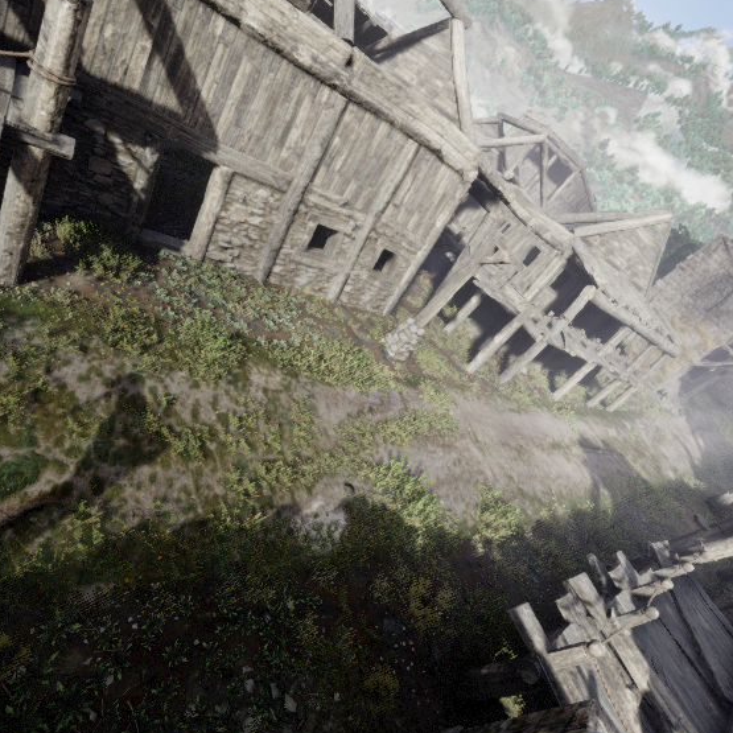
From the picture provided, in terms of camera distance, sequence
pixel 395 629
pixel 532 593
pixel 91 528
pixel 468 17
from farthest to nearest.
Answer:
pixel 468 17 → pixel 532 593 → pixel 395 629 → pixel 91 528

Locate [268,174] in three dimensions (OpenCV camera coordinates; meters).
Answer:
(-2.26, -4.47, 9.70)

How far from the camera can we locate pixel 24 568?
15.7ft

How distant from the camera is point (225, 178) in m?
9.36

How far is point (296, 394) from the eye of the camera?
927 centimetres

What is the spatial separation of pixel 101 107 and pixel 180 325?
4.15m

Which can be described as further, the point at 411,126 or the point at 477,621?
the point at 411,126

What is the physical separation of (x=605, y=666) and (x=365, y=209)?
11.1m

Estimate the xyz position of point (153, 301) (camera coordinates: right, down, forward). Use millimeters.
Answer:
(-4390, -1359, 8789)

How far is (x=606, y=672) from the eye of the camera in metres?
6.95

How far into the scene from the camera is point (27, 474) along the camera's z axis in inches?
213

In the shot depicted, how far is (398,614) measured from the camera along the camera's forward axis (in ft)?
24.5

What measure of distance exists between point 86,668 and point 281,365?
603cm

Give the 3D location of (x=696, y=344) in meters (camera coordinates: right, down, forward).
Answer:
(23.73, -1.67, 29.80)

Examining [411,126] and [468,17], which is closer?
[411,126]

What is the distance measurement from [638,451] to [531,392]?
28.4ft

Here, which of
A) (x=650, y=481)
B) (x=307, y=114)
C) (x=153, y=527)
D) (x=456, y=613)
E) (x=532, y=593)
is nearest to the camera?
(x=153, y=527)

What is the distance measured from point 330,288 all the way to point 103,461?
828 centimetres

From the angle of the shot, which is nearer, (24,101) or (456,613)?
(24,101)

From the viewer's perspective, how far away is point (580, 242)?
54.3 feet

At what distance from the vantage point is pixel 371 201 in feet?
37.7

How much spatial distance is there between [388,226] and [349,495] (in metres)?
7.78

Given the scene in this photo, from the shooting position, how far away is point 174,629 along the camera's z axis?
17.9 feet
